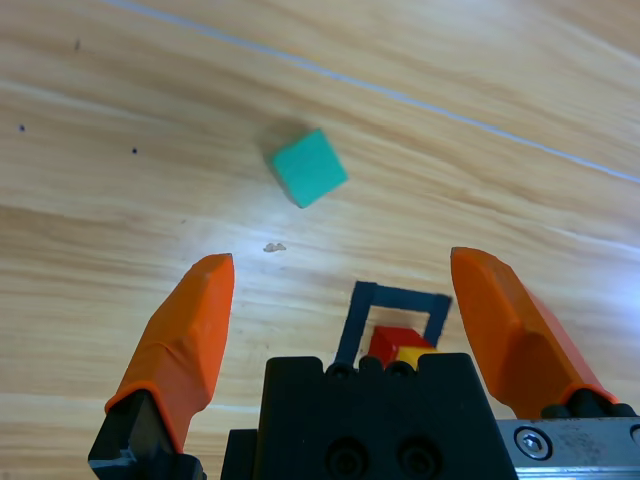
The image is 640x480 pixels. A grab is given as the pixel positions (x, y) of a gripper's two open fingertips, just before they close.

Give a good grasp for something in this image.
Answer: [[265, 189], [335, 144]]

